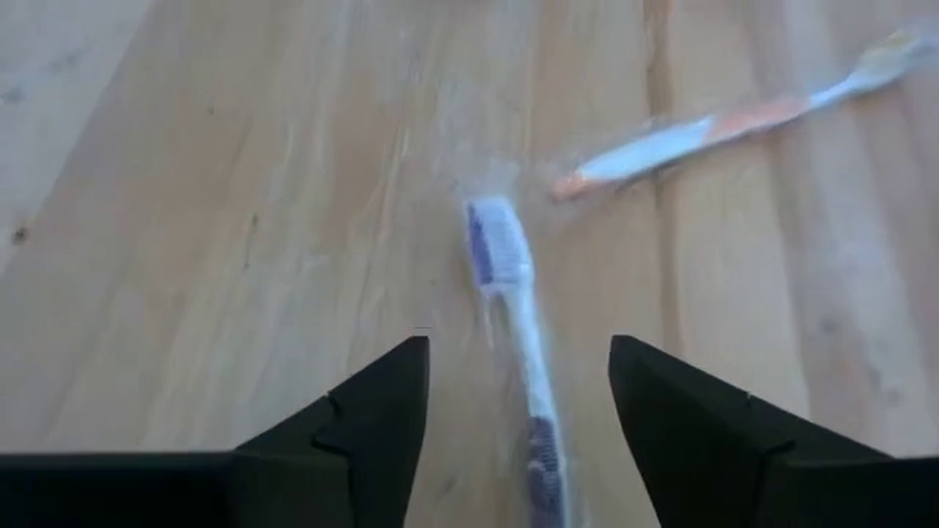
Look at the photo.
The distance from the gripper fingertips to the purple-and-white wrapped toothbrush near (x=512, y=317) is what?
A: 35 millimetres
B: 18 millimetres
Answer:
A: 35 millimetres
